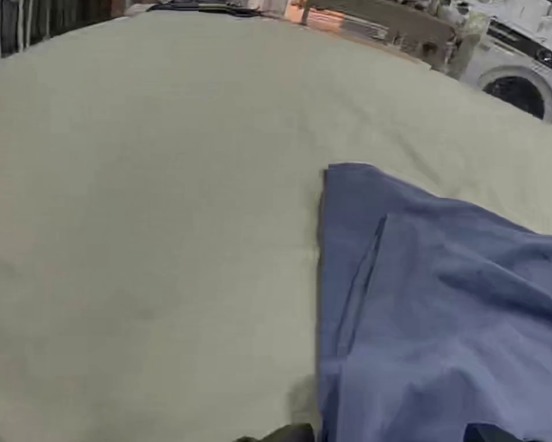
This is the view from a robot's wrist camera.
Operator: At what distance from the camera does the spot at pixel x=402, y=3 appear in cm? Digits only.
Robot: 139.7
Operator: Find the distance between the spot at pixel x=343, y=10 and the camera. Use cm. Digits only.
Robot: 148.5
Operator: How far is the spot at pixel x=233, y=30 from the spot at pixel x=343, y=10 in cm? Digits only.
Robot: 109.7
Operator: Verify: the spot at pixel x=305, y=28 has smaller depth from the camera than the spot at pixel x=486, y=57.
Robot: Yep.
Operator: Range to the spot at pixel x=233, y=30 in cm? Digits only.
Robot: 69.4
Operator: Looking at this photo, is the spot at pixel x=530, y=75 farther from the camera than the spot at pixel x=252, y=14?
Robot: Yep.
